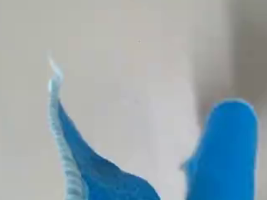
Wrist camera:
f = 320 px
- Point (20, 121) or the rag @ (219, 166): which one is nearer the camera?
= rag @ (219, 166)
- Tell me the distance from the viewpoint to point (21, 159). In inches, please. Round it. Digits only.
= 19
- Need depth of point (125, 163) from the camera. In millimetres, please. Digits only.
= 419
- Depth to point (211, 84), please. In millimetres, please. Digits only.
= 370
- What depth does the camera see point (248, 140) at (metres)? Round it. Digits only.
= 0.22
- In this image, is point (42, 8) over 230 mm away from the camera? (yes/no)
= Yes
